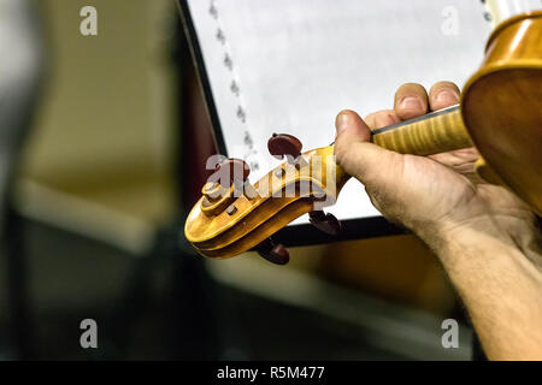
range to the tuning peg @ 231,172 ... 65.5 cm
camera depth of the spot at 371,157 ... 61.2 cm
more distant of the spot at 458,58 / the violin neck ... The spot at 458,58
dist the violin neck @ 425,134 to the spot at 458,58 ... 16.7 cm
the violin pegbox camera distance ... 64.7 cm
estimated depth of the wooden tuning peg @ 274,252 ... 65.9 cm
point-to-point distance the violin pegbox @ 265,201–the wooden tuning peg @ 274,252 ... 3.4 cm
